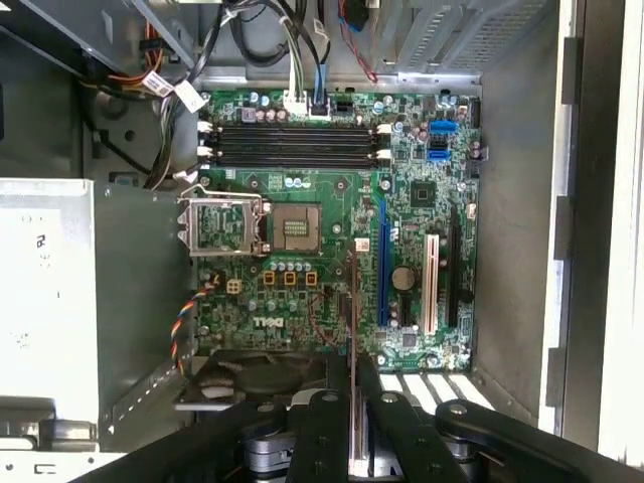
Seen from the camera, the spot at (281, 165) lies at a depth of 34.0 centimeters.
Seen from the camera, the spot at (441, 324) lies at a depth of 35.6 centimeters.
Seen from the camera, the spot at (366, 432) lies at a depth of 11.8 centimeters.
